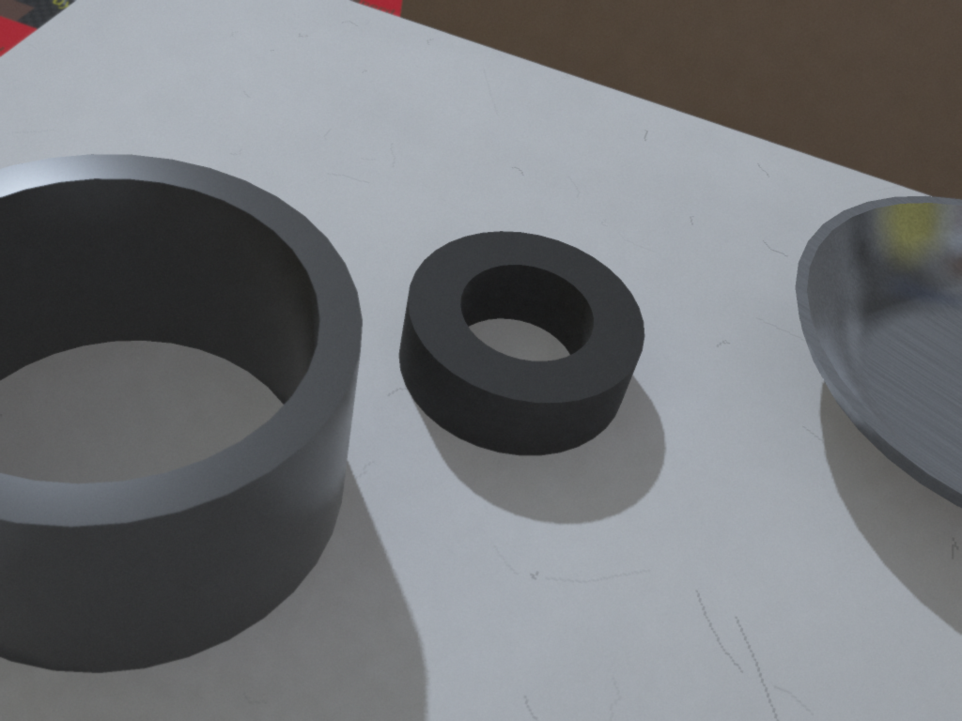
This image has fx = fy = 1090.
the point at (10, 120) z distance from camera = 30.2 centimeters
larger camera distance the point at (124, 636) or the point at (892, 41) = the point at (892, 41)
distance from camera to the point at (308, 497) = 19.8 centimeters
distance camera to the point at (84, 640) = 19.1 centimeters
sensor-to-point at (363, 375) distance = 26.0 centimeters
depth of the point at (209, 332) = 25.2 centimeters
